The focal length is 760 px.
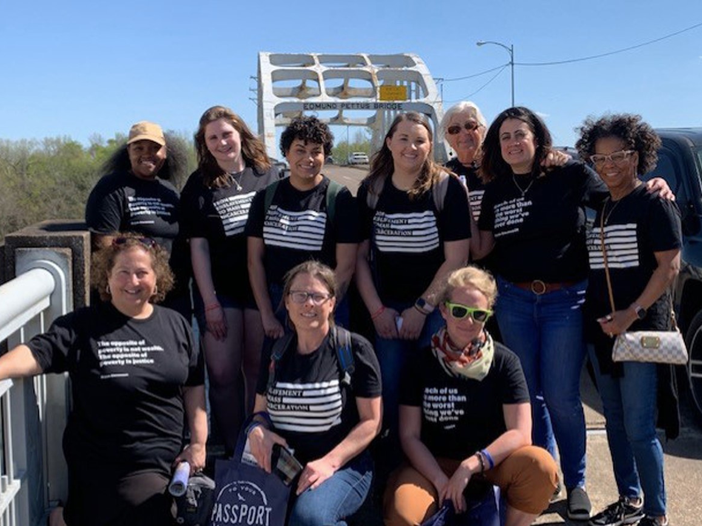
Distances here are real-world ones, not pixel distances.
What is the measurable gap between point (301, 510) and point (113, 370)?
963mm

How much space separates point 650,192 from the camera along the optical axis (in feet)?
11.3

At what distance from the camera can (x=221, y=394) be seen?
160 inches

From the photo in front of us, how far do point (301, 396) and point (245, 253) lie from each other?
43.8 inches

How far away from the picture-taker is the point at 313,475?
10.00 ft

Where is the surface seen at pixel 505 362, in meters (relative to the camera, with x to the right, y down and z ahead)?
(0.67, 0.43, 3.27)

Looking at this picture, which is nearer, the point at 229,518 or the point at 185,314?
the point at 229,518

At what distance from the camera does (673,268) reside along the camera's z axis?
337 cm

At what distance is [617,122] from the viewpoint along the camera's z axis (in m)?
3.52

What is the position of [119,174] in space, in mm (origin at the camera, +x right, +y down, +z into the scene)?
(-1233, -474, 4030)

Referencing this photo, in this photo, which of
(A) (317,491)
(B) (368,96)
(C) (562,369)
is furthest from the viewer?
(B) (368,96)

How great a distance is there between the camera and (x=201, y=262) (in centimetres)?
395

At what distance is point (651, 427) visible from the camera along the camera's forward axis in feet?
11.3

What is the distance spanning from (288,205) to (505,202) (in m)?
1.08

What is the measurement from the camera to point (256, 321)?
404 centimetres

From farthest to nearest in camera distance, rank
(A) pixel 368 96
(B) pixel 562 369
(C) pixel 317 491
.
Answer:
(A) pixel 368 96 > (B) pixel 562 369 > (C) pixel 317 491

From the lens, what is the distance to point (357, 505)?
3121mm

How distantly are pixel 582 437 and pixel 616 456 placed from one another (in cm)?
17

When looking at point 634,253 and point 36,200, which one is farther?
point 36,200

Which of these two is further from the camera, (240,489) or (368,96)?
(368,96)

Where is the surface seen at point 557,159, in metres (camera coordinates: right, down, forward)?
(1.02, -0.51, 3.73)

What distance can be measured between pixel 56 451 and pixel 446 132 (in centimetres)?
270

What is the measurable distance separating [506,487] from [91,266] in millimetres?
2222
